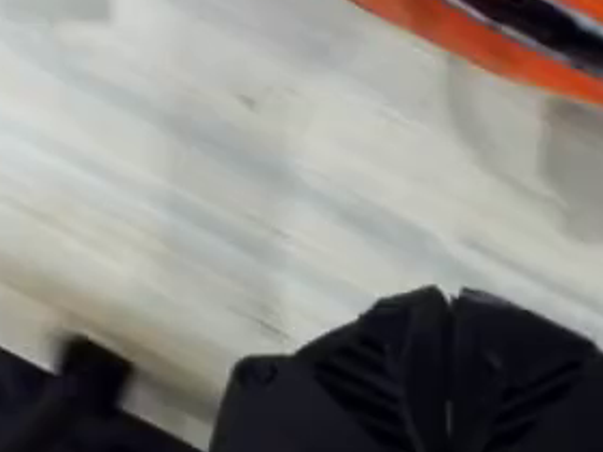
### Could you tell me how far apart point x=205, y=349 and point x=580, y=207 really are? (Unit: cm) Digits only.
24.7

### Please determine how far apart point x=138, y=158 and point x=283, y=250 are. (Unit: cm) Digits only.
9.6

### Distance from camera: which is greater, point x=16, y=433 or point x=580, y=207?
point x=16, y=433

